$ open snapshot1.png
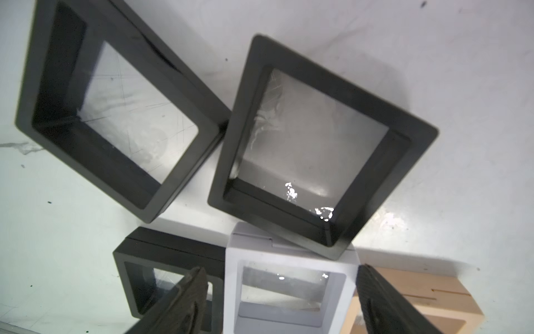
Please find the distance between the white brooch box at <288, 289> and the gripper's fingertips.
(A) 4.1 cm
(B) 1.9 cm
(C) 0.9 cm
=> A
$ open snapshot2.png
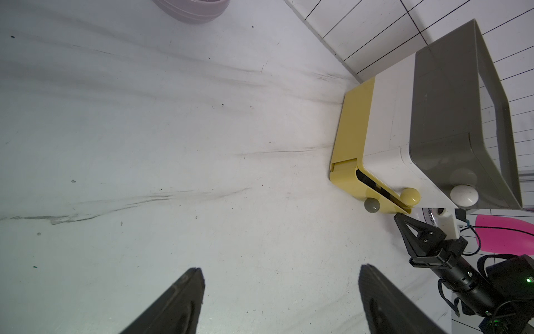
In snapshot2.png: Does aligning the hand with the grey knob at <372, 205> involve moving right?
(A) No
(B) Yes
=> B
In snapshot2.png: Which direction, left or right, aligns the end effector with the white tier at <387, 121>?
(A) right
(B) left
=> A
